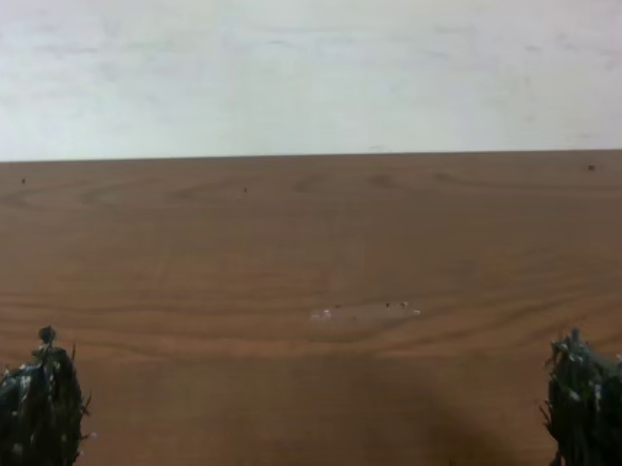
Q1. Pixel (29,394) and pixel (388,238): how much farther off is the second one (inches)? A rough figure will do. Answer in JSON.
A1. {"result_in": 14}

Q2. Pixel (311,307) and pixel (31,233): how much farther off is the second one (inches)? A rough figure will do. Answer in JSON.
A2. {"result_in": 4}

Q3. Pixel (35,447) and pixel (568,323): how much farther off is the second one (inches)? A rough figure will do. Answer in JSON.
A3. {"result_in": 10}

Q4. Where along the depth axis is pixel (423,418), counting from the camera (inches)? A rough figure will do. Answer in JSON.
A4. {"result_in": 11}

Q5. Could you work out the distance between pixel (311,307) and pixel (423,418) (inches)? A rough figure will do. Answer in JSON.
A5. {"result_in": 5}

